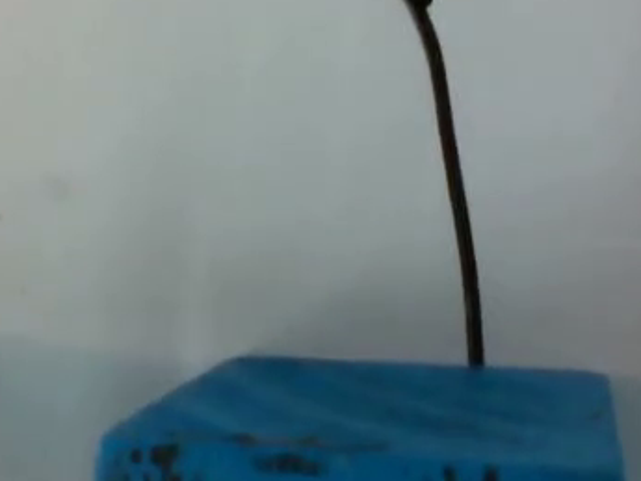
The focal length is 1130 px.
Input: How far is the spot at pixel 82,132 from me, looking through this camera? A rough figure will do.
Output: 17 cm.
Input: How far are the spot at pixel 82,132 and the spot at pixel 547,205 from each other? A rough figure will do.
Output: 7 cm.
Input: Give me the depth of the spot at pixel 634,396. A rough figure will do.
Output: 15 cm.
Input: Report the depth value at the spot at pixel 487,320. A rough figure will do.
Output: 16 cm.
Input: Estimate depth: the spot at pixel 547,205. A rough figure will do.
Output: 16 cm.
